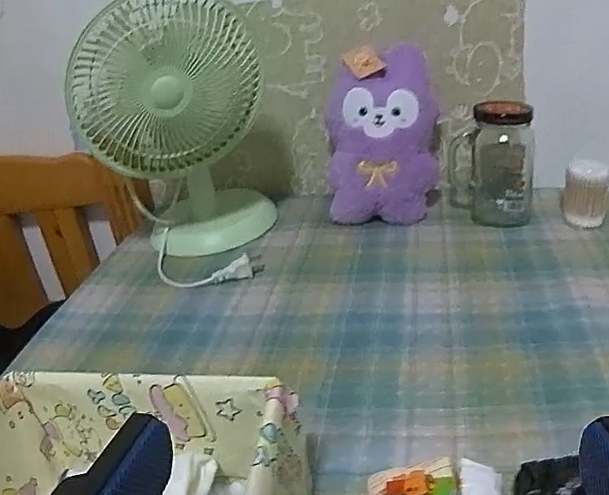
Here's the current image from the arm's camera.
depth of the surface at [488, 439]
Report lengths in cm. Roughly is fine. 33
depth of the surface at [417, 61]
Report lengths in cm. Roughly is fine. 63
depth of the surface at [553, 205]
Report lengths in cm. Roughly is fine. 64
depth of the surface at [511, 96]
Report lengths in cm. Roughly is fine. 65
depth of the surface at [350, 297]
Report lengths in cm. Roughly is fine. 52
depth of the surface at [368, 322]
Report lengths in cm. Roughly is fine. 48
